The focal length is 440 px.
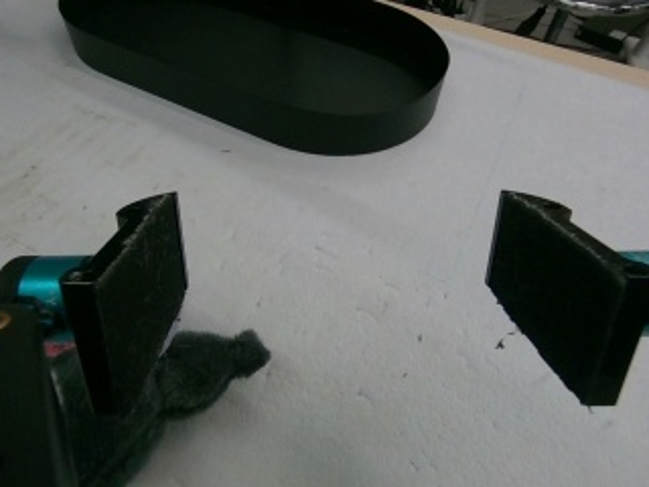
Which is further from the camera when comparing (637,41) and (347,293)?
(637,41)

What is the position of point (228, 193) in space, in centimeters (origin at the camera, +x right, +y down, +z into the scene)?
(-5.3, -2.7, 24.1)

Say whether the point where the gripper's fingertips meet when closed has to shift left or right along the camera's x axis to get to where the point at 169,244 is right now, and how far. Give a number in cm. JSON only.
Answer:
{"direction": "left", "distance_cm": 4.0}

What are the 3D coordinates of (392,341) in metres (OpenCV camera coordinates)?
(0.029, 0.043, 0.193)

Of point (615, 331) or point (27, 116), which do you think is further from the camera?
point (27, 116)

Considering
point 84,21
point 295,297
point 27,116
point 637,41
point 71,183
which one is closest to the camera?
point 295,297

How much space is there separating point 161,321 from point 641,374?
200 mm

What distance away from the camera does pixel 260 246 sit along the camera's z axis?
8.67 inches

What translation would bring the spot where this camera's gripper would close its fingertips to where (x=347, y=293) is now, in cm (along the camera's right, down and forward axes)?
(0.8, 1.7, 9.4)

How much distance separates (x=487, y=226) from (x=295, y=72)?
18.0 centimetres

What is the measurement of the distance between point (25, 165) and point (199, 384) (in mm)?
189

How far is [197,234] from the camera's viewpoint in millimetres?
222

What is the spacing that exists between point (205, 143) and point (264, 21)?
0.541ft

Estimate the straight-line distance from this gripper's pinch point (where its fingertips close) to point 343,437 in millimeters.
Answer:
86

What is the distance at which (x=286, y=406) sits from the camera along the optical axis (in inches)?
6.75

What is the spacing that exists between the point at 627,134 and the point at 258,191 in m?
0.251

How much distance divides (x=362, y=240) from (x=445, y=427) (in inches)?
3.75

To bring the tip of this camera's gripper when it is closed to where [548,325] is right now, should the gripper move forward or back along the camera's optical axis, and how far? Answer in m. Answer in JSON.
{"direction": "back", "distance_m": 0.018}

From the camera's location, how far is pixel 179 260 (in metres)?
0.111

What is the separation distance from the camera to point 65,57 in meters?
0.317

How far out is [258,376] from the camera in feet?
0.585

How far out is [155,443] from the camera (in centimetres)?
13.6

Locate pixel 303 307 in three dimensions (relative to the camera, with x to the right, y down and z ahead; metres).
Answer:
(-0.010, 0.029, 0.200)

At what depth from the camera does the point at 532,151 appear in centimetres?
28.5

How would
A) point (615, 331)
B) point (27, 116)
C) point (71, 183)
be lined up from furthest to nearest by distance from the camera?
point (27, 116), point (71, 183), point (615, 331)

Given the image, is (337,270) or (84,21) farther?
(84,21)

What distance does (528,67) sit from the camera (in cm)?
35.2
